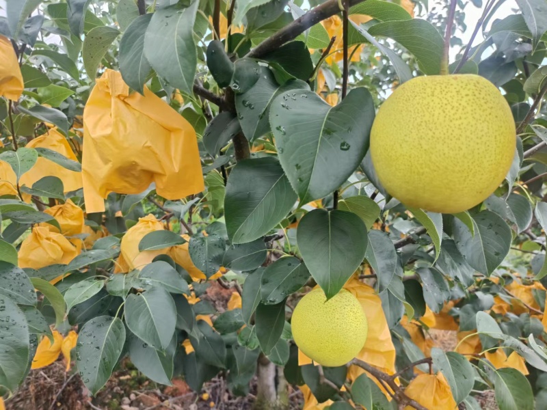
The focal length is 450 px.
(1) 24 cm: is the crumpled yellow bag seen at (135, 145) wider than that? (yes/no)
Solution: No
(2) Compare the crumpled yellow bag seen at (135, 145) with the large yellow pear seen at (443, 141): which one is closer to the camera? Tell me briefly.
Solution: Should be the large yellow pear.
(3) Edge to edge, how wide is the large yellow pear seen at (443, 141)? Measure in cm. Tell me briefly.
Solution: Maybe 10.2 cm.
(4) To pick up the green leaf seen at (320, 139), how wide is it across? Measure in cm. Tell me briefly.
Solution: Around 7.4 cm, I'd say.
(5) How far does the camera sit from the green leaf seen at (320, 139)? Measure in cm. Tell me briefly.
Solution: It's 32.7 cm away.
